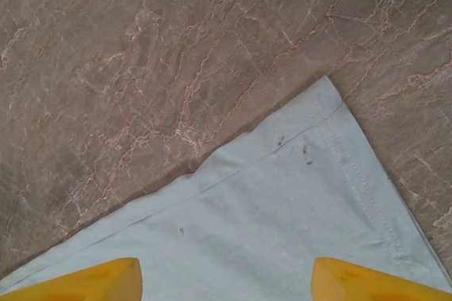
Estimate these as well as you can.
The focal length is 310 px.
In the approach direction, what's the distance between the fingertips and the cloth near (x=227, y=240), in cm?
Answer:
Roughly 9.8 cm.
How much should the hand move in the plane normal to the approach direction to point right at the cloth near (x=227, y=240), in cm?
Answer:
0.1 cm to the right and 7.4 cm down.
